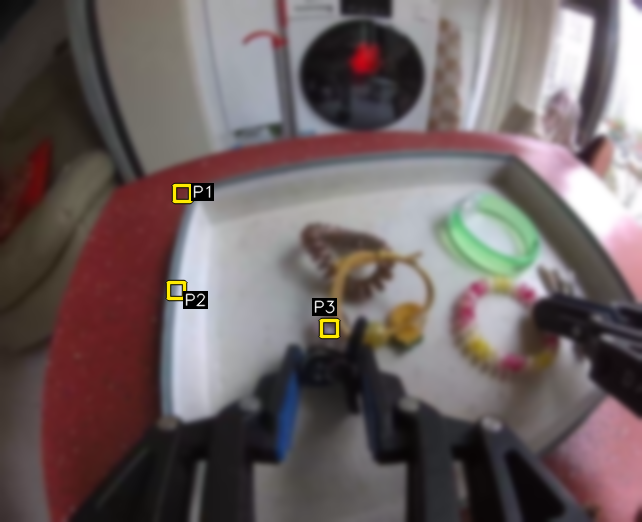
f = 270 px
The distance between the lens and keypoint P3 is 130mm.
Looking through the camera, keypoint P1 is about 251mm away.
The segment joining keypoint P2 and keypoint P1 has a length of 164mm.
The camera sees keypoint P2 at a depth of 129mm.
